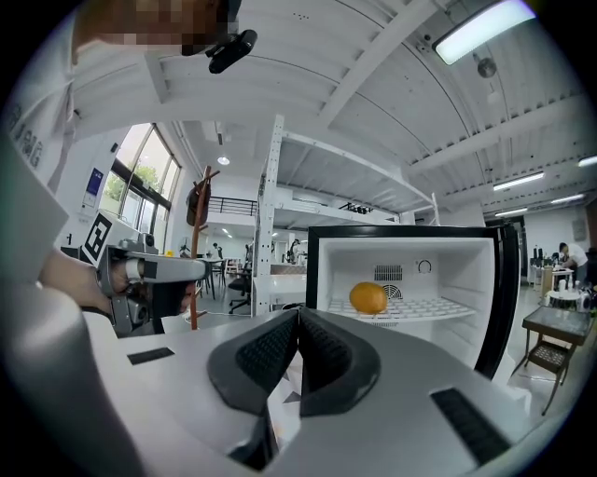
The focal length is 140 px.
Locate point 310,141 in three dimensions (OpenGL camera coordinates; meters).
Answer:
(0.064, 0.561, -0.723)

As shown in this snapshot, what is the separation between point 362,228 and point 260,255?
1.477 ft

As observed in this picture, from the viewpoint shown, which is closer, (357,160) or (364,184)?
(357,160)

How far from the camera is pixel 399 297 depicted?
356mm

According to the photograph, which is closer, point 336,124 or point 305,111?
point 305,111

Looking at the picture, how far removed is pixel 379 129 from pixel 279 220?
1.899 meters

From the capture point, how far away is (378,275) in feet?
1.296

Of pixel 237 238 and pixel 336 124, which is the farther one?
pixel 237 238

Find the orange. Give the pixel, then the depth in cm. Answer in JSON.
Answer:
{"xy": [368, 299], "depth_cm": 25.9}

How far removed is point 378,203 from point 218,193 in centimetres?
649.8

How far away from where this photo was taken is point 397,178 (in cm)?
101.6

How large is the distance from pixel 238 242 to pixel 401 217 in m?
5.945

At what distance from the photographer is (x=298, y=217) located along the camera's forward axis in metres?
0.799

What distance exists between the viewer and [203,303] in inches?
82.54

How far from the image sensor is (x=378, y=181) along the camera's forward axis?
3.541ft

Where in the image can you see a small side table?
(549, 326)

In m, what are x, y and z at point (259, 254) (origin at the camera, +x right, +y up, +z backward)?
(-0.166, -0.072, -0.580)

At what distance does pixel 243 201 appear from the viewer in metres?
6.293

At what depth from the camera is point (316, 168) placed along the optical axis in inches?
39.19
